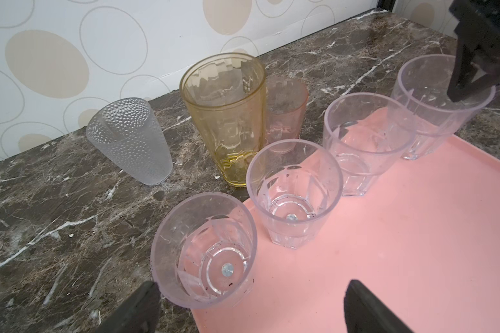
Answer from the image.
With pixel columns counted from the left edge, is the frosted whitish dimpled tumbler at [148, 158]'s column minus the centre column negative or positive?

negative

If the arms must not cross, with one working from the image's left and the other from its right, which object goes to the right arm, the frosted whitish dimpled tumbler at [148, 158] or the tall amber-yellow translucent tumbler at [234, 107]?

the tall amber-yellow translucent tumbler

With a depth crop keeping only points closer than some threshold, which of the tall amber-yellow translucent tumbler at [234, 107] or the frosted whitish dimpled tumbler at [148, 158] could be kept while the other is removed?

the tall amber-yellow translucent tumbler

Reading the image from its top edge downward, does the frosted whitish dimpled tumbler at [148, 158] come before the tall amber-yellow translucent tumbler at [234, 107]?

no

